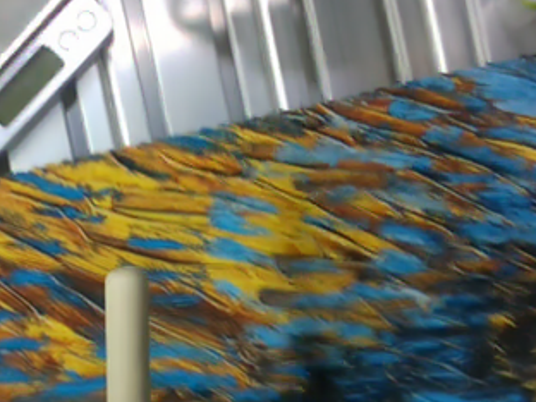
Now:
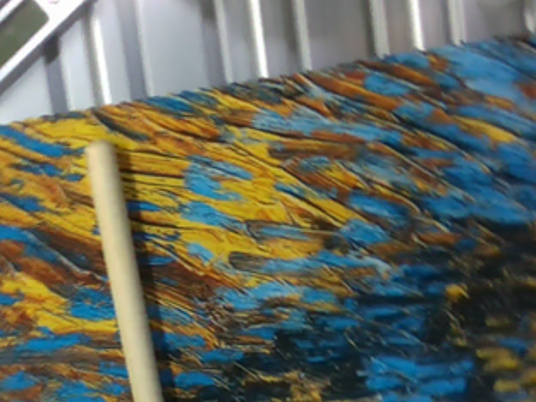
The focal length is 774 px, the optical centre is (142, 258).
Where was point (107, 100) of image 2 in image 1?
[126, 142]
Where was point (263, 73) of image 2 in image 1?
[283, 105]
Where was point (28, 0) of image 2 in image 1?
[43, 48]
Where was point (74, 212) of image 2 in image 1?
[97, 253]
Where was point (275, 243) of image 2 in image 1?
[306, 277]
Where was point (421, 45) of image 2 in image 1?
[445, 68]
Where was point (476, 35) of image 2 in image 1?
[502, 55]
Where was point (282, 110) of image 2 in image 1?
[305, 142]
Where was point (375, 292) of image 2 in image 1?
[414, 325]
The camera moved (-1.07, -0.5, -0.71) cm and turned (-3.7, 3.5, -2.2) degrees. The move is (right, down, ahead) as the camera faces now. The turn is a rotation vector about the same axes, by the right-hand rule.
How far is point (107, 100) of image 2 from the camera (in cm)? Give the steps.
In image 1: (126, 142)
Lens distortion: small
With the camera's turn undone = (126, 142) rotated by (3.7, -3.5, 2.2) degrees = (84, 88)
Shift in x = 84 - 107 = -23 px
Pixels from centre = 84 - 142 = -58 px
Depth = (focal length * move right - pixels from centre * move ahead) / shift = (774 * (-1.07) - (-58) * (-0.71)) / (-23) = (-828.18 - 41.18) / (-23) = -869.36 / (-23) = 37.8 cm
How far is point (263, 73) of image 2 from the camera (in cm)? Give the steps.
In image 1: (283, 105)
Lens distortion: small
With the camera's turn undone = (283, 105) rotated by (3.7, -3.5, 2.2) degrees = (243, 59)
Shift in x = 243 - 263 = -20 px
Pixels from centre = 243 - 142 = 101 px
Depth = (focal length * move right - pixels from centre * move ahead) / shift = (774 * (-1.07) - 101 * (-0.71)) / (-20) = (-828.18 - (-71.71)) / (-20) = -756.47 / (-20) = 37.8 cm
